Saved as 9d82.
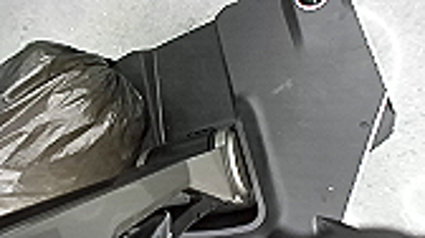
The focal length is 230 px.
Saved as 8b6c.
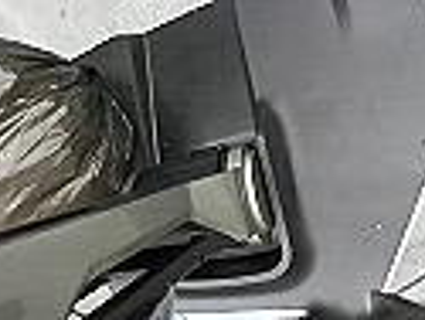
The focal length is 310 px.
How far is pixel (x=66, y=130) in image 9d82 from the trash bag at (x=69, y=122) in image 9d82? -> Best guess: 1.0 centimeters.
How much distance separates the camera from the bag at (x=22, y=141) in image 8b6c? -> 30.6 centimeters.
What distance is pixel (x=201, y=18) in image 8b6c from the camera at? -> 45.9 centimeters.
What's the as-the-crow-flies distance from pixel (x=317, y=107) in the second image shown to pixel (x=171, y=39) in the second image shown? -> Roughly 25.4 centimeters.
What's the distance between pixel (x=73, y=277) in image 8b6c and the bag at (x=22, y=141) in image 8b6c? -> Looks like 19.3 centimeters.
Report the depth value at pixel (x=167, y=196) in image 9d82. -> 22.8 centimeters from the camera.
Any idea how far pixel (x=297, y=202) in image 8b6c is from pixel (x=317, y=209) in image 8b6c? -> They're about 2.6 centimeters apart.
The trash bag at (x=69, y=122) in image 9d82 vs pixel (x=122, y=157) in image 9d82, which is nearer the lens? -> The trash bag at (x=69, y=122) in image 9d82 is nearer the lens.
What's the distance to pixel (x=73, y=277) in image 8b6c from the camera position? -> Somewhere near 16.8 centimeters.
